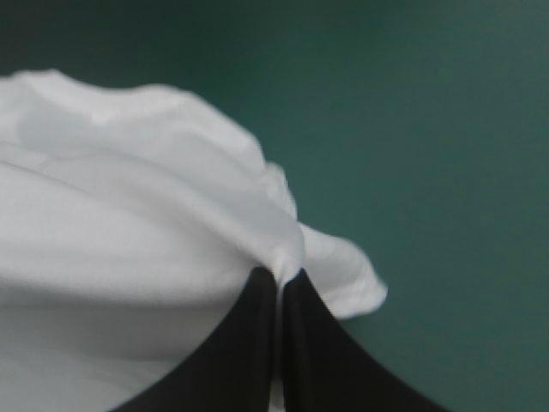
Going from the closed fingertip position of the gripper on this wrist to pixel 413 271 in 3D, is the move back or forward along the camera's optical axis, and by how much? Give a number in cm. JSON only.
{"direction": "forward", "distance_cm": 23.5}

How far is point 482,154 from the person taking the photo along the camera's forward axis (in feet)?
1.256

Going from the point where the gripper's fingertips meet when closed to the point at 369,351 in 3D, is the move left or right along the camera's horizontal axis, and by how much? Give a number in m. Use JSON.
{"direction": "right", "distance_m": 0.075}

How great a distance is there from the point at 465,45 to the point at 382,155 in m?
0.140

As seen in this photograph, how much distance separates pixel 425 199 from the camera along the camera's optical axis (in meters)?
0.374

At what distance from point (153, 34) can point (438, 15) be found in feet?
0.931

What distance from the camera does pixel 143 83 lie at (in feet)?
1.352

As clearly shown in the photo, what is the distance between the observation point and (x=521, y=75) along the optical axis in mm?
401

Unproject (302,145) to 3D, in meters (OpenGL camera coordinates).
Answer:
(0.027, 0.037, -0.391)

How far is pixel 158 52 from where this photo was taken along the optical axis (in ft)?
1.384

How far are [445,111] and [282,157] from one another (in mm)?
157

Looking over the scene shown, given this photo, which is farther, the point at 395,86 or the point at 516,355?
the point at 395,86

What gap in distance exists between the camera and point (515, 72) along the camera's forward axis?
1.320ft

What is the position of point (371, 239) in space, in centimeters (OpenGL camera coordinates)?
(8.4, -4.6, -36.6)

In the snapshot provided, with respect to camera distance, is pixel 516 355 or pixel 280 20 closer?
pixel 516 355

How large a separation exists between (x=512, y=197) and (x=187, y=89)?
311 mm

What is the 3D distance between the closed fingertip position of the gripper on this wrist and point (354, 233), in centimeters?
25.5

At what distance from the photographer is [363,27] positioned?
42.1 cm

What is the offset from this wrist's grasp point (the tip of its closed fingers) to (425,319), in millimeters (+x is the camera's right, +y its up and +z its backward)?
(122, -76, -224)

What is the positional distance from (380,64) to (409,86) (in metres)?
0.035

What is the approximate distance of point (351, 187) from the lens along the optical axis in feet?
1.243

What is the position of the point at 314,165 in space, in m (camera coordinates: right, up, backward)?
(0.037, 0.019, -0.386)

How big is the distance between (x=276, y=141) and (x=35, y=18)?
0.924 feet

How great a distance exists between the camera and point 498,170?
378 millimetres
